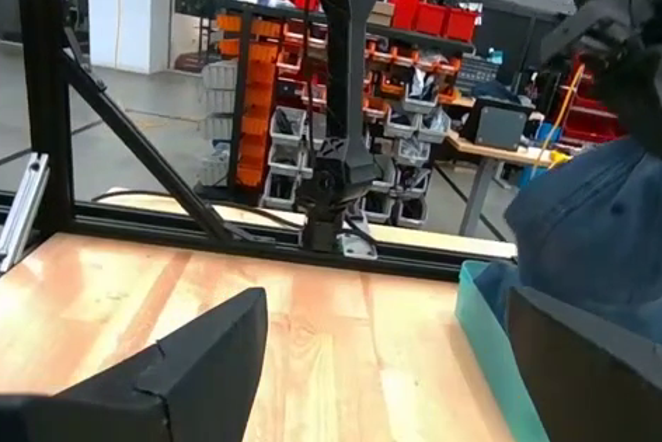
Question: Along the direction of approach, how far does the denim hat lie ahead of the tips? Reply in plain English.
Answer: Projected onto the approach axis, the distance from the fingertips to the denim hat comes to 24.0cm.

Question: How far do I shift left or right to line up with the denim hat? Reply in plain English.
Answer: The left/right displacement of the denim hat relative to the tool tip is 20.5cm to the right.

